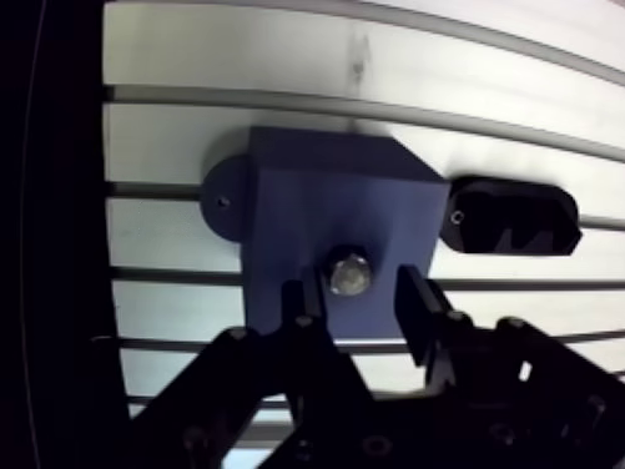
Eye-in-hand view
- what depth is point [293, 226] at
Reply in plain English.
- From the lens, point [293, 226] is about 17 cm away.
- What is the depth value of the black oblong holder at [514, 218]? Reply in plain English.
- By my estimate, the black oblong holder at [514, 218] is 24 cm from the camera.
- Quick check: how far is point [136, 167] from the blue block at [298, 212]? Reply in plain English.
- Taking depth into account, point [136, 167] and the blue block at [298, 212] are 10 cm apart.
